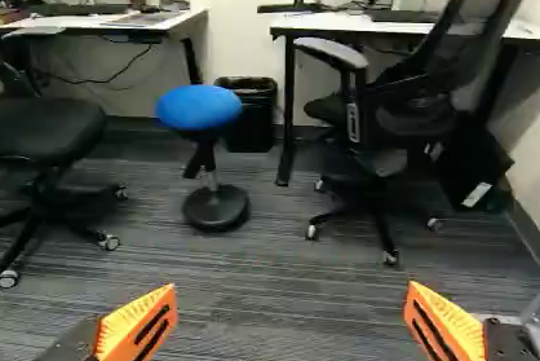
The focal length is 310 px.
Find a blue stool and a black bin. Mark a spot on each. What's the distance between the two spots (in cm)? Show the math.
Blue stool: at (197, 111), depth ≈ 106.8 cm
Black bin: at (251, 132), depth ≈ 194.6 cm
Difference in the image plane ≈ 20.9 cm
Depth difference = 194.6 - 106.8 = 87.8 cm
Distance = √(difference in the image plane² + depth difference²) = √(20.9² + 87.8²) = 90.3 cm
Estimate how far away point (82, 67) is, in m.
2.01
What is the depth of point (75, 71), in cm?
202.7
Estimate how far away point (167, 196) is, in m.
1.65
